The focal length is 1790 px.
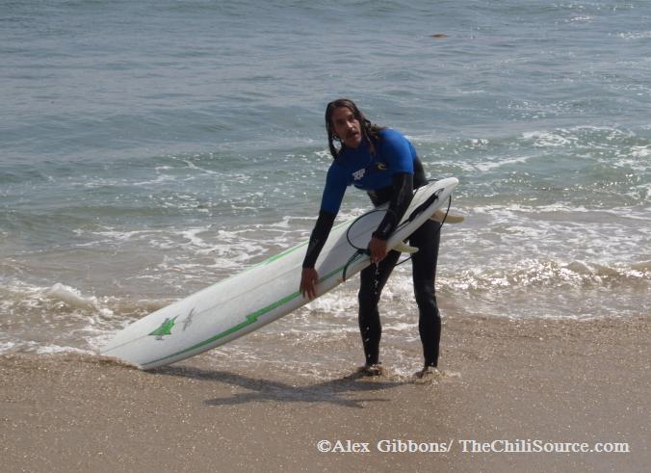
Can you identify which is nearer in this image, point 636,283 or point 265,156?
point 636,283

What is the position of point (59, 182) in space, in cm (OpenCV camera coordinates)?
(-285, -58, 1920)

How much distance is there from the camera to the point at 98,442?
7.49 meters

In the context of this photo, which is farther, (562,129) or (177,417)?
(562,129)

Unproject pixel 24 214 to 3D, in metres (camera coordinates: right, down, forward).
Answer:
(-2.81, -0.21, 16.72)

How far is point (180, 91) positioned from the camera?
91.4ft

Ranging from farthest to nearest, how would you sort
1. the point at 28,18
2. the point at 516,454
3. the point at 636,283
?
the point at 28,18 > the point at 636,283 > the point at 516,454

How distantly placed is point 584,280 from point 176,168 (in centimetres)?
879

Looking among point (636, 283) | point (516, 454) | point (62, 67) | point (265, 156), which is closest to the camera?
point (516, 454)

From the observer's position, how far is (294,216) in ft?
55.6

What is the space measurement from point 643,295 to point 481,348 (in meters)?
2.42

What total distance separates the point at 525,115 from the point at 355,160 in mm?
18209

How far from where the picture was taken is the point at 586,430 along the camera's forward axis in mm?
7816

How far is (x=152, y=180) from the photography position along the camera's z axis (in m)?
19.6

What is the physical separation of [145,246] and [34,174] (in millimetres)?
5029

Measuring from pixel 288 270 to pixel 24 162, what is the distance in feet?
37.5

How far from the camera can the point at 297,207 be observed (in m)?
17.5

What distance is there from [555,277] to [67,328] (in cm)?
377

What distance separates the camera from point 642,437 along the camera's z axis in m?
7.64

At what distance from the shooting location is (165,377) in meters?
9.20

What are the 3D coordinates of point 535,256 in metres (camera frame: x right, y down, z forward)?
(1.64, 0.16, 13.93)

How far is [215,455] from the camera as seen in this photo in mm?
7332

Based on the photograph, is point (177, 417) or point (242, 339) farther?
point (242, 339)
